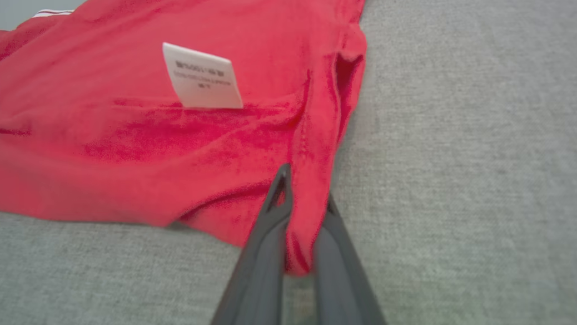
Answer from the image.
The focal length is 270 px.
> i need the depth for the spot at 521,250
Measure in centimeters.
8.2 centimeters
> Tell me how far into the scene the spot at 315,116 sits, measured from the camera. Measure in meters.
0.104 meters
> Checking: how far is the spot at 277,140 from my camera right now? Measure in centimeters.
11.5 centimeters
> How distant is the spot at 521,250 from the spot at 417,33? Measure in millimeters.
125 millimeters
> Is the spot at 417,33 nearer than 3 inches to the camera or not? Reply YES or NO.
NO
